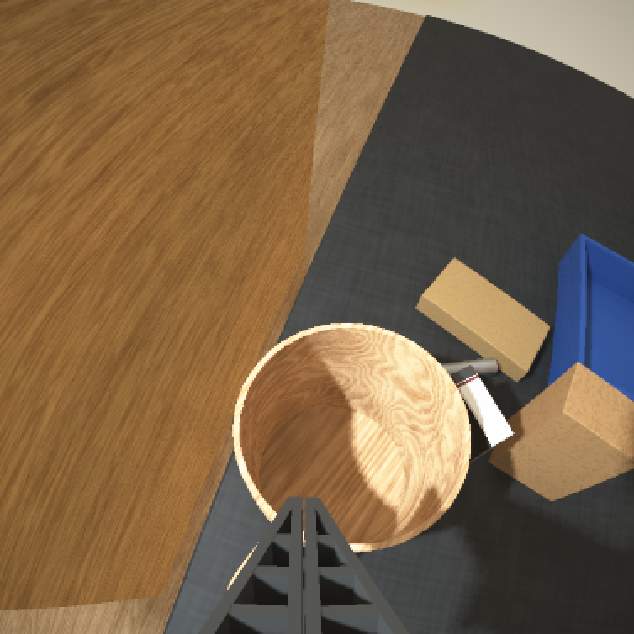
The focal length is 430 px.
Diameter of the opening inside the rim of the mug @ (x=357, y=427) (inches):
3.6
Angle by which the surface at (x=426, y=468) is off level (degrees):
87
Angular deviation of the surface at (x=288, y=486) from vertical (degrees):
90
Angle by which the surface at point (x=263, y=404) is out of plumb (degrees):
2
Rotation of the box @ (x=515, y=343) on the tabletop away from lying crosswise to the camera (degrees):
39
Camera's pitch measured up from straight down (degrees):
34
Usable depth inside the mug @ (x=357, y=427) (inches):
3.3
